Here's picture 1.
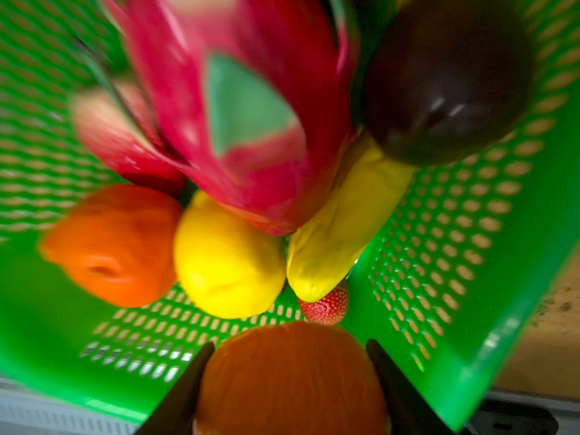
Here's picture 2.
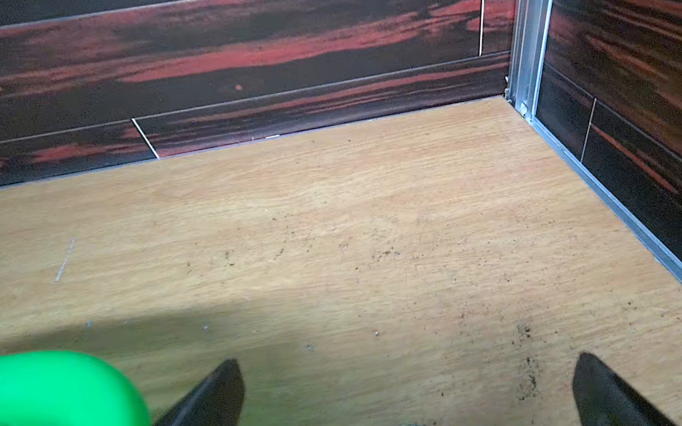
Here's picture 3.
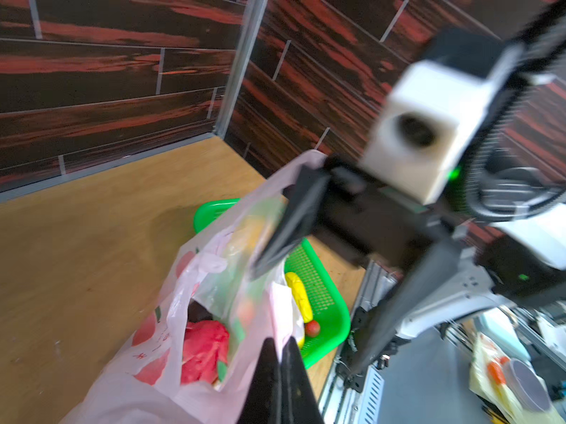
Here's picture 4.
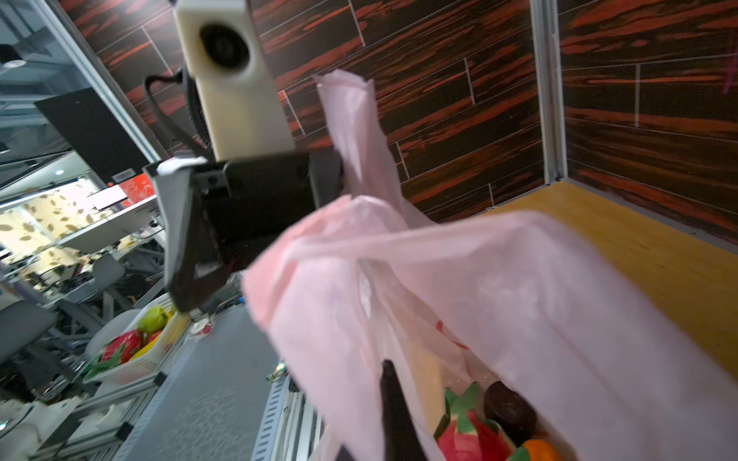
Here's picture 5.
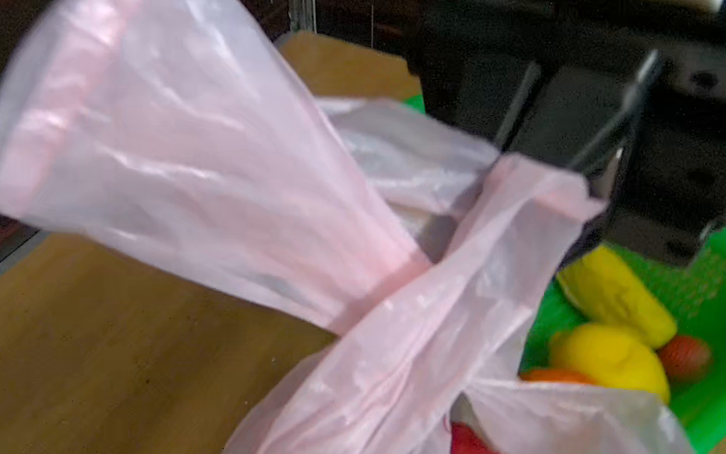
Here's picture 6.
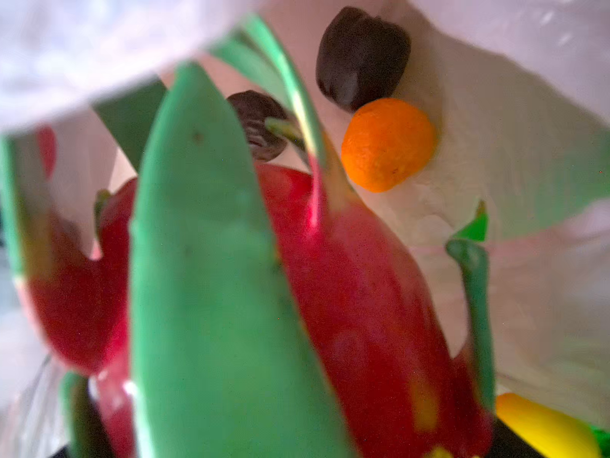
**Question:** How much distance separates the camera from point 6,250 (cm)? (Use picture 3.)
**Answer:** About 40.4 centimetres.

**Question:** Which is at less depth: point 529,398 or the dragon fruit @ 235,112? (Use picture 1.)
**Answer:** The dragon fruit @ 235,112.

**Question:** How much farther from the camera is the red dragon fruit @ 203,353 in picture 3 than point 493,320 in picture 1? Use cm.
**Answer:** 27.2 centimetres.

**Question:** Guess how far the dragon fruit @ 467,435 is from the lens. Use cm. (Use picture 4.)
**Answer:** About 27.2 centimetres.

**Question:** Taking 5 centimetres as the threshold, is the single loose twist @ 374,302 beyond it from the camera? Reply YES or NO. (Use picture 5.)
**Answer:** YES.

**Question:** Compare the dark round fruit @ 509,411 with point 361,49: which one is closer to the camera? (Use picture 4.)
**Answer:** The dark round fruit @ 509,411.

